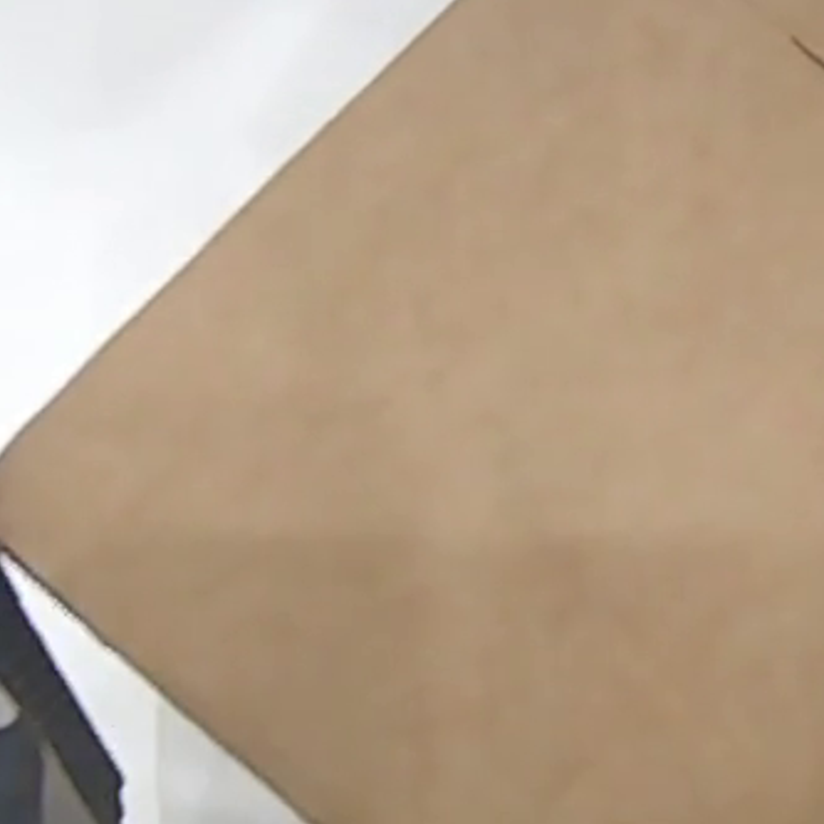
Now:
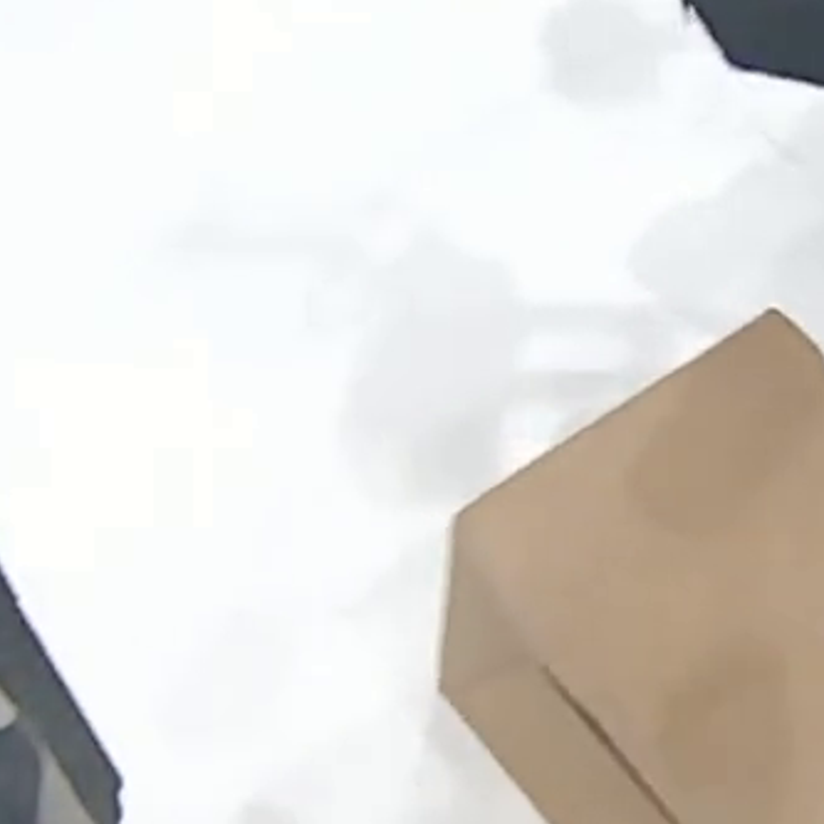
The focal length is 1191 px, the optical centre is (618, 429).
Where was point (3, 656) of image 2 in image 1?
on the gripper
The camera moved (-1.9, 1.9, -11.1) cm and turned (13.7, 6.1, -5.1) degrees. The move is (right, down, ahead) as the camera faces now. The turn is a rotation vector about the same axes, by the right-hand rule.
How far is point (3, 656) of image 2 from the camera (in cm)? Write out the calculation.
In image 1: it moves with the camera, so can't triangulate
Depth by eye ≈ 9.7 cm
